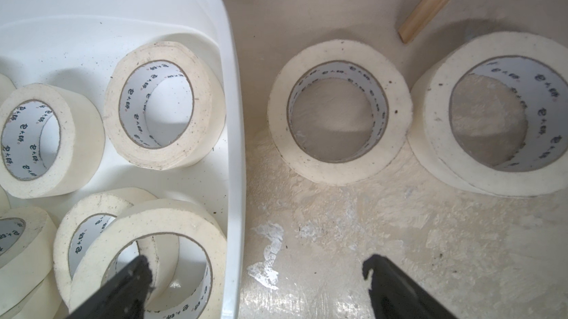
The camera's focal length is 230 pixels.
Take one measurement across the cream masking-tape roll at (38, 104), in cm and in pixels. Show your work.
Actual span ≈ 11.0 cm
Edge pixels: (47, 85), (47, 196)
Span in the image = 196 - 85 = 111 px
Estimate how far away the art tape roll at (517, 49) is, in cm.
16.2
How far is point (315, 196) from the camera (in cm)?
22.4
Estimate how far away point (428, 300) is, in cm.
7.0
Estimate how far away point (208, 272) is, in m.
0.206
